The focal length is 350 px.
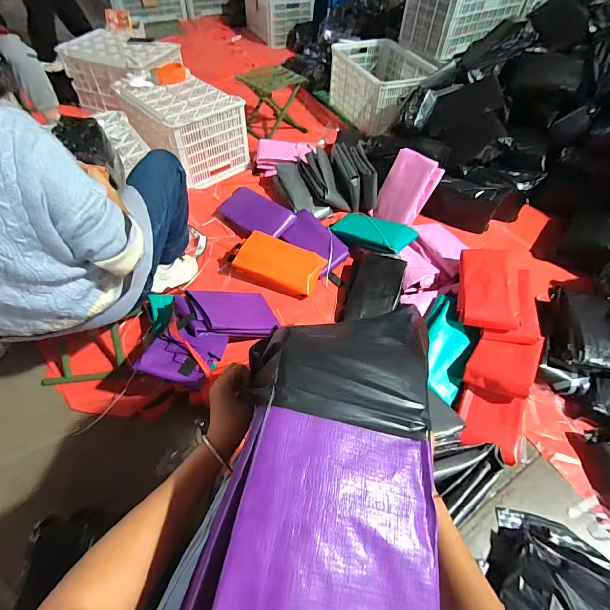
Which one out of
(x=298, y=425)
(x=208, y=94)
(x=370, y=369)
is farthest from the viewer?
(x=208, y=94)

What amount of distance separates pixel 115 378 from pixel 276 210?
866 mm

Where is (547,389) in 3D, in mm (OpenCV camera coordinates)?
(760, 264, 1102)

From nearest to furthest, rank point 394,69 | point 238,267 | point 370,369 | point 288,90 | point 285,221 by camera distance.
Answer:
point 370,369
point 238,267
point 285,221
point 288,90
point 394,69

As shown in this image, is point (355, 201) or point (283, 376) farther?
point (355, 201)

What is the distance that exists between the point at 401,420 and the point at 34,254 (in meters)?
0.620

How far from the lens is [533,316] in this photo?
1098mm

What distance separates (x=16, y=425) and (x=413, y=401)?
1.143m

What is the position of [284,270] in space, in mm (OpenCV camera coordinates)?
(-76, -126, 1275)

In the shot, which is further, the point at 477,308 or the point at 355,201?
the point at 355,201

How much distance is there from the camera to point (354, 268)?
53.10 inches

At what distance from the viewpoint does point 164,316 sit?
110.8 cm

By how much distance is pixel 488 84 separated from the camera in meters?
1.559

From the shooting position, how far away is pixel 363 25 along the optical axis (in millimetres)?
2315

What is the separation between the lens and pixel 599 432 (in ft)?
3.252

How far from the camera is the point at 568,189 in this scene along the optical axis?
1598 mm

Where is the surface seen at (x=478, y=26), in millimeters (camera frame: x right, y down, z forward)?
(973, -1560, 1957)

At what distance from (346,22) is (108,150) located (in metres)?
2.090

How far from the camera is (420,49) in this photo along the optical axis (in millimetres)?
2017

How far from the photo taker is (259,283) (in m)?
1.299

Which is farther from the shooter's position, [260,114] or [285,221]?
[260,114]

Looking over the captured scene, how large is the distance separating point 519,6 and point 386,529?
2732mm

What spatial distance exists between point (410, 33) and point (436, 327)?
1.906 metres
